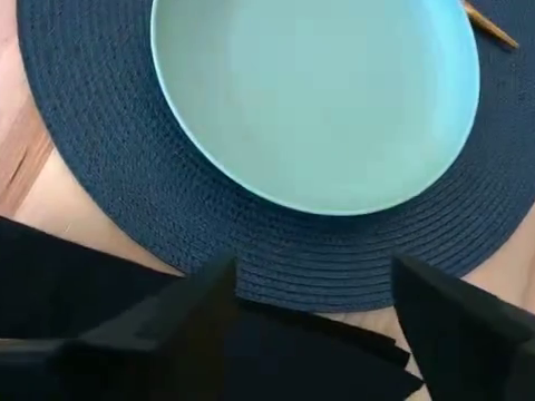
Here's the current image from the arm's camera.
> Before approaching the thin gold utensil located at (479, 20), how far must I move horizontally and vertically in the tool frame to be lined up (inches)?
5.5 inches to the right, then 3.7 inches up
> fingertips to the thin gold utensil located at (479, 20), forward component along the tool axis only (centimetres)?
20.7 centimetres
